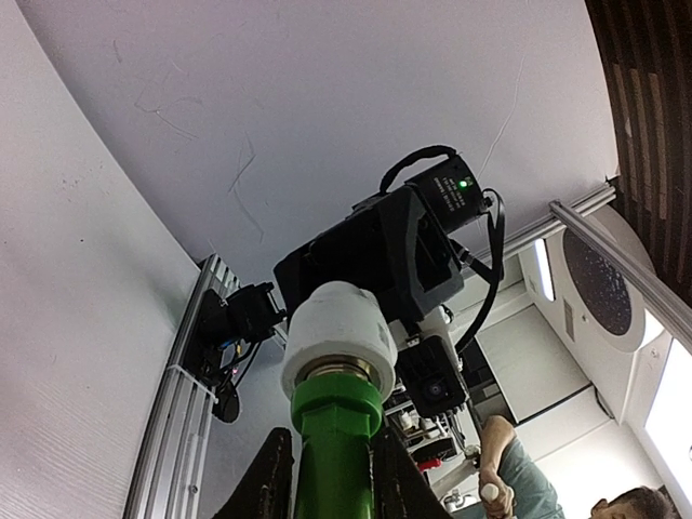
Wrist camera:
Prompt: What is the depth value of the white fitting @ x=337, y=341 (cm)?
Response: 10.8 centimetres

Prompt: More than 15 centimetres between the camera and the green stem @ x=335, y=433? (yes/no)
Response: no

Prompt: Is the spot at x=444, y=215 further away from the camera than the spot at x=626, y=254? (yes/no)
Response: no

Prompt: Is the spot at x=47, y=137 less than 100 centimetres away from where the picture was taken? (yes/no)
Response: yes

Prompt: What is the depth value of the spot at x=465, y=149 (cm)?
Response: 65.9 centimetres

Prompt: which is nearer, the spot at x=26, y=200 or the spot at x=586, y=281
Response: the spot at x=26, y=200

